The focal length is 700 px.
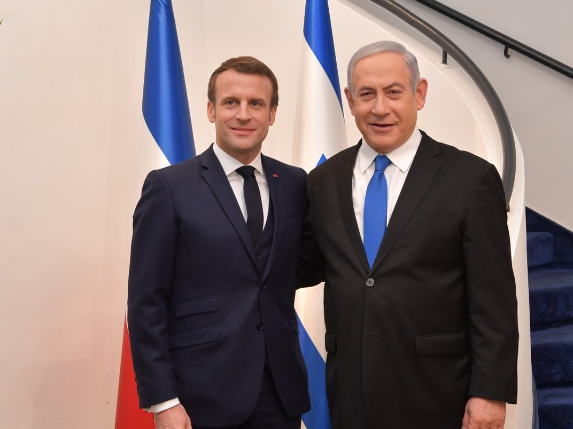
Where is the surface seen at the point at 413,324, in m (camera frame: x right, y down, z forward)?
(0.29, 0.25, 1.59)

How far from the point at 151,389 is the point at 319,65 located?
1535mm

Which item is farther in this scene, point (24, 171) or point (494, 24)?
point (494, 24)

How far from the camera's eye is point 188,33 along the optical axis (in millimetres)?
3236

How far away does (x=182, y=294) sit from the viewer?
1.63m

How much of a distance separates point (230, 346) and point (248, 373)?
78mm

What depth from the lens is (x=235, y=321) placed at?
5.30 ft

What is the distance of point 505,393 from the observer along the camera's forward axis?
1543 mm

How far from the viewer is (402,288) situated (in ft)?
5.25

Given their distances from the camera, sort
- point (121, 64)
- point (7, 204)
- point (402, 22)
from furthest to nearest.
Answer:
point (402, 22) > point (121, 64) > point (7, 204)

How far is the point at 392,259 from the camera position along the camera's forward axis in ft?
5.30

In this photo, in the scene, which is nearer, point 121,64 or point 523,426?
point 523,426

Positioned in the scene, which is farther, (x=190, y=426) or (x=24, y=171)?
(x=24, y=171)

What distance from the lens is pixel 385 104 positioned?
1.69 m

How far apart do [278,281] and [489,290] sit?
49cm

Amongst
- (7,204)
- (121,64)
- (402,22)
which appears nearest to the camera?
(7,204)

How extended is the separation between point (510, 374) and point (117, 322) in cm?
171

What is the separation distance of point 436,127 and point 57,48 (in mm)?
1572

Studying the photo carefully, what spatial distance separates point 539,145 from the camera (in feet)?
13.5

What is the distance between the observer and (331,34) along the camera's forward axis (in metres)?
2.70

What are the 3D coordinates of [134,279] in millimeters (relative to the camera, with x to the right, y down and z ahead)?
(-345, 149, 1592)

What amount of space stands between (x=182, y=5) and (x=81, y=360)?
1.65 meters

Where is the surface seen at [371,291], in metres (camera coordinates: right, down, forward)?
(0.20, 0.18, 1.62)
